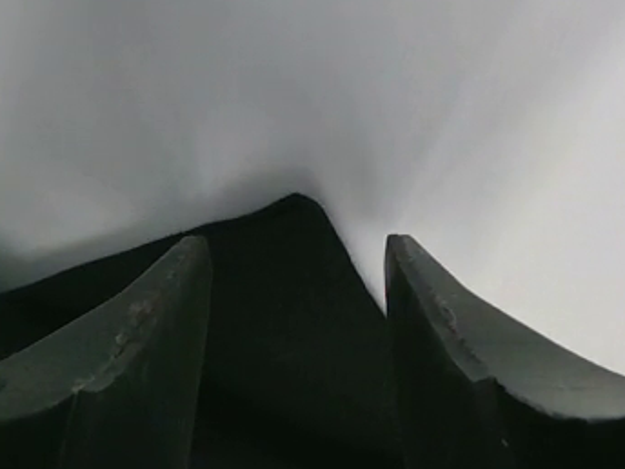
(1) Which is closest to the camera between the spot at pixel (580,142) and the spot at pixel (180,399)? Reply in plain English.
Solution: Looks like the spot at pixel (180,399).
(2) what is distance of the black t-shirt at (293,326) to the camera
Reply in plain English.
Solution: It's roughly 167mm from the lens.
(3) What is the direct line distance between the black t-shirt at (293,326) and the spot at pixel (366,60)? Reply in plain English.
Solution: Around 65mm, point to point.
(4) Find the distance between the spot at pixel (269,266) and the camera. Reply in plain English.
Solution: The camera is 158mm from the spot at pixel (269,266).
